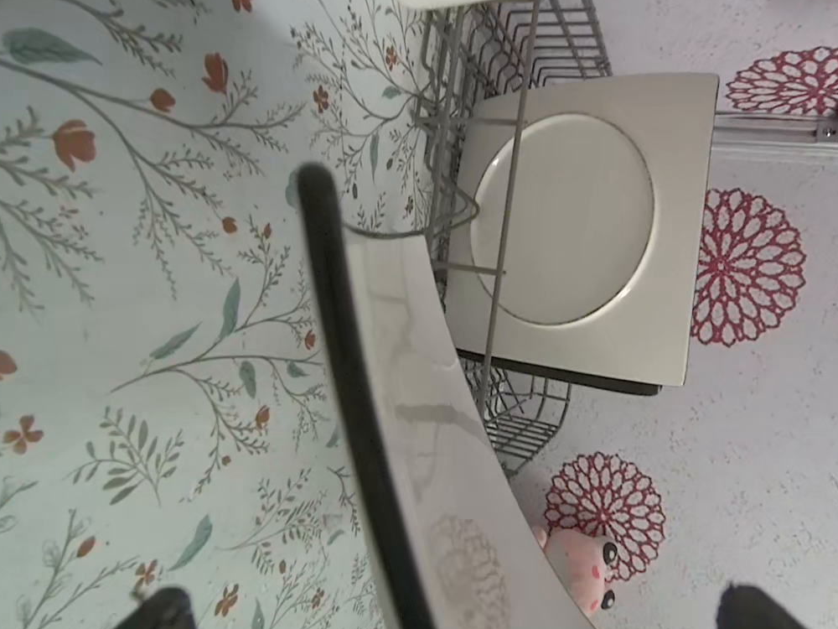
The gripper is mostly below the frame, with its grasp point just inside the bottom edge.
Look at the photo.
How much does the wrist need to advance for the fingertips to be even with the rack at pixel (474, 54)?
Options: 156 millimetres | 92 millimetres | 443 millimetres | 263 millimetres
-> 443 millimetres
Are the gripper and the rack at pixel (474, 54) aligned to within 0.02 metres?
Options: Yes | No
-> No
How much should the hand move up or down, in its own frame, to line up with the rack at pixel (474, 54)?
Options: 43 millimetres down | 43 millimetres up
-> 43 millimetres up
